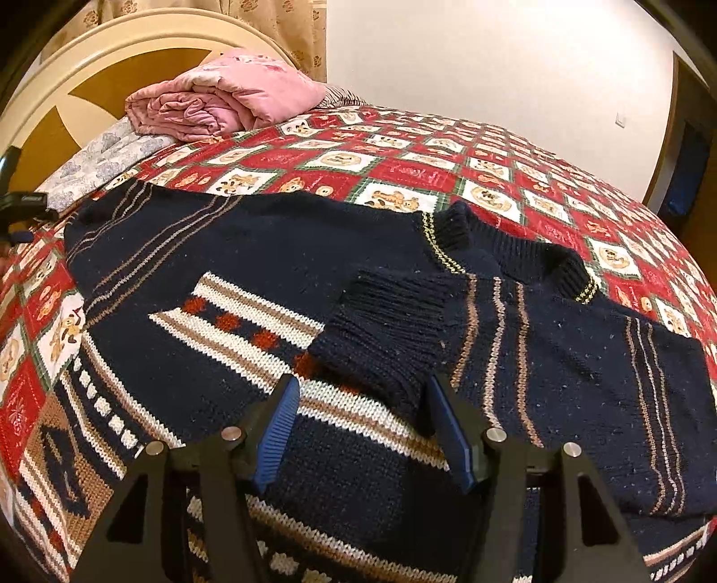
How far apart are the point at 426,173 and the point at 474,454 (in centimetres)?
31.8

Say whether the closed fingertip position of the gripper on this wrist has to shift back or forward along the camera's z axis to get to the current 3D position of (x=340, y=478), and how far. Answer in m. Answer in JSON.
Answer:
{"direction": "back", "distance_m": 0.041}

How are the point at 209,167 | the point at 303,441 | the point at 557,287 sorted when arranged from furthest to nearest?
the point at 209,167 → the point at 557,287 → the point at 303,441

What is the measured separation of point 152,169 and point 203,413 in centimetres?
53.5

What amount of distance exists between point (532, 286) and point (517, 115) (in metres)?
1.81

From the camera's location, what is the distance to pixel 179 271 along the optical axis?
0.16 metres

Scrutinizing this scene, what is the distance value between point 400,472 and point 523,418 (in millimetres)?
64

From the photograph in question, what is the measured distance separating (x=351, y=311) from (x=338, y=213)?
0.342 ft

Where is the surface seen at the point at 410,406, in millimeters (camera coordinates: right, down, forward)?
(21, 41, 109)

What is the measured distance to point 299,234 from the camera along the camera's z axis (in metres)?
0.19

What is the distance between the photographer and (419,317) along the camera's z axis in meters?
0.14

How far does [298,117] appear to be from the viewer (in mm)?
639

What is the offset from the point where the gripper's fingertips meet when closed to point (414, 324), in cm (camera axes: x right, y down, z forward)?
(2.6, -2.8, 0.7)

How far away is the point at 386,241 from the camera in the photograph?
0.19m

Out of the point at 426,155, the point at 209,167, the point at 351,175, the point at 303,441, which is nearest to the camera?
the point at 303,441

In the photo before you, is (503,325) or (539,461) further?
(503,325)

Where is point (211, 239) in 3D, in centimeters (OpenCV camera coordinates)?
(-11.7, -5.4, 18.7)

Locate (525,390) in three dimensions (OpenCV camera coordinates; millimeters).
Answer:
(83, 42, 118)

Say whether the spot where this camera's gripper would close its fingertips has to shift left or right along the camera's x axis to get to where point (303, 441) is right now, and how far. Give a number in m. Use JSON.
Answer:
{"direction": "left", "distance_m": 0.023}

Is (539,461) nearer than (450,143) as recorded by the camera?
Yes

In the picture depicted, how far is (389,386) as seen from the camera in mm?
112

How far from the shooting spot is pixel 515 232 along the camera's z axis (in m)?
0.23

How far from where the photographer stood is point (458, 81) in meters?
1.17

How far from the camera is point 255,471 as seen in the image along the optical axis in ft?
0.20

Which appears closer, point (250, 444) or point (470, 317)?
point (250, 444)

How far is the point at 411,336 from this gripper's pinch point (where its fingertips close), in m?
0.03

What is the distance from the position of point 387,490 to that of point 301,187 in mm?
278
